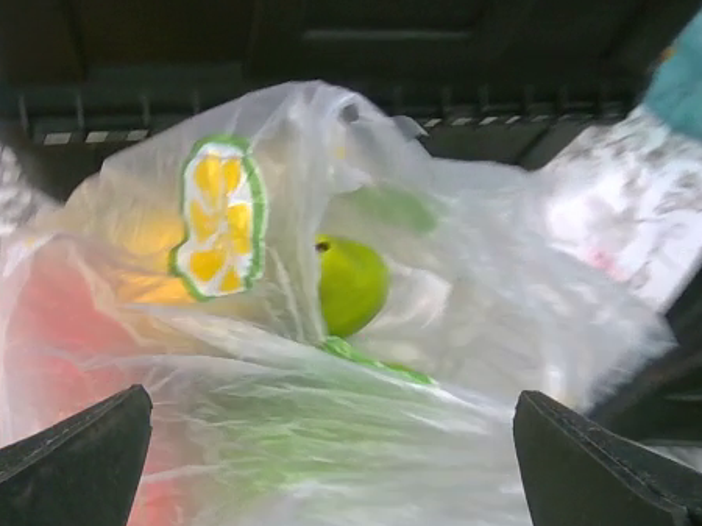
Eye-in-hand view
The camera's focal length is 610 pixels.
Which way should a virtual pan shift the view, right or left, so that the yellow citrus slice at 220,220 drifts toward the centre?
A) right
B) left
B) left
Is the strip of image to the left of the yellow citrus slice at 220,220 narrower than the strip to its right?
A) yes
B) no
A) yes
